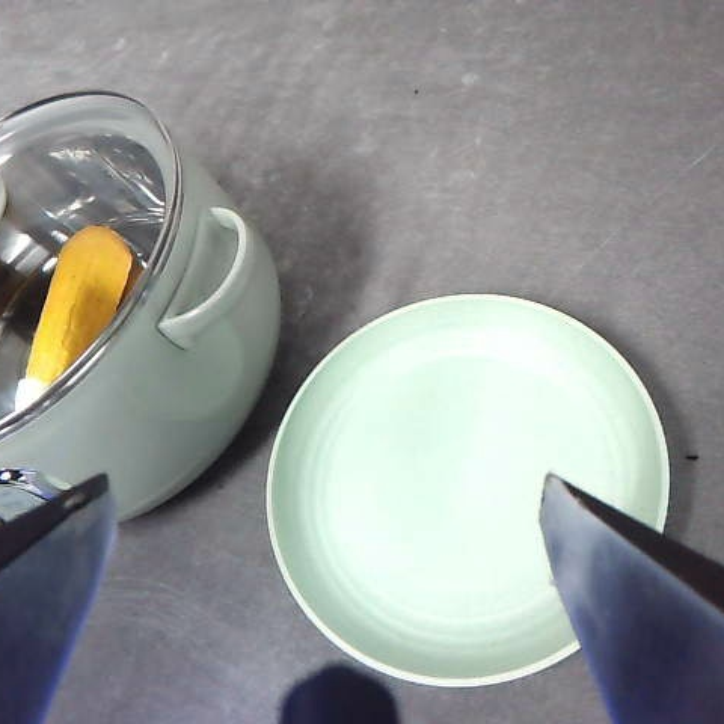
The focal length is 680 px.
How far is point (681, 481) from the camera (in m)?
0.32
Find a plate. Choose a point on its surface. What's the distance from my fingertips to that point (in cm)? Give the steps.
Where the fingertips would meet: at (328, 491), depth ≈ 13.4 cm
Plate: at (418, 444), depth ≈ 37.6 cm
Forward = object depth - fingertip depth = 37.6 - 13.4 = 24.2 cm
Right of the fingertips ≈ 5.0 cm
Down from the fingertips ≈ 2.1 cm
Straight-line distance = √(forward² + right² + down²) = √(24.2² + 5.0² + 2.1²) = 24.8 cm
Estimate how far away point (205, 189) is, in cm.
36.1
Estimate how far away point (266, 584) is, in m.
0.38
